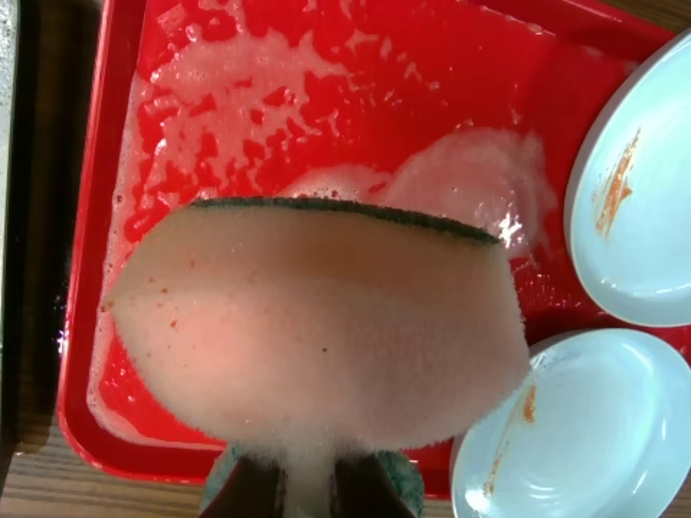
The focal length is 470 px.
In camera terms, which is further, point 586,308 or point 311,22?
point 586,308

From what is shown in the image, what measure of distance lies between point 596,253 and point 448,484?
0.180 meters

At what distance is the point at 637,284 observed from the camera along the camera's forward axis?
11.78 inches

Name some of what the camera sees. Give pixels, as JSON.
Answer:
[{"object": "green backing", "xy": [349, 207]}]

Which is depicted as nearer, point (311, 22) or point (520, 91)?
point (311, 22)

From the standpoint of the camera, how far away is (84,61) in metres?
0.192

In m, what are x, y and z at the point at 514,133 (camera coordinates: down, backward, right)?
(-0.066, -0.251, 0.088)

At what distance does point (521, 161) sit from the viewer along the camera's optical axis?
0.846 feet

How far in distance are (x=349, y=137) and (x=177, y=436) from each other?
196mm

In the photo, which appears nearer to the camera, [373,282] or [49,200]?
[373,282]

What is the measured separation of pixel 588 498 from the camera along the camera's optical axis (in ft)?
1.176

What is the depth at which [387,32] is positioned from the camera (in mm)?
218

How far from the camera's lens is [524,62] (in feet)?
0.784

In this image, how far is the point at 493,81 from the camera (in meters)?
0.239

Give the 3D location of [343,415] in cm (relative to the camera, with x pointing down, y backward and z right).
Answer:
(2.5, -7.5, 0.0)

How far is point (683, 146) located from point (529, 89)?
96 mm

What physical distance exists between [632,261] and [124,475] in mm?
324

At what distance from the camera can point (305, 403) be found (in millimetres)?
74
